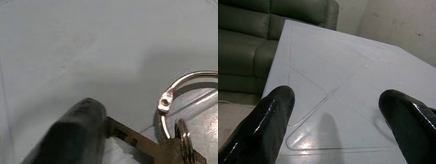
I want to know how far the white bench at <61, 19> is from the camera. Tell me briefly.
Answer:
The camera is 156 millimetres from the white bench at <61, 19>.
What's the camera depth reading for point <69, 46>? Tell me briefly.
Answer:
It's roughly 144 millimetres from the lens.
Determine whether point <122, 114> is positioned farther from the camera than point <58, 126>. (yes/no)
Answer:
yes
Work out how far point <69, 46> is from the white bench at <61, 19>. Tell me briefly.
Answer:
Close to 20 millimetres.
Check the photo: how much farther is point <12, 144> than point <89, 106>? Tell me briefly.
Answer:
Around 26 millimetres deeper.
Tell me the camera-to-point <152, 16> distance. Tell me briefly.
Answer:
Its depth is about 150 millimetres.
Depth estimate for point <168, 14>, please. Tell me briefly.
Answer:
It's about 150 millimetres away.
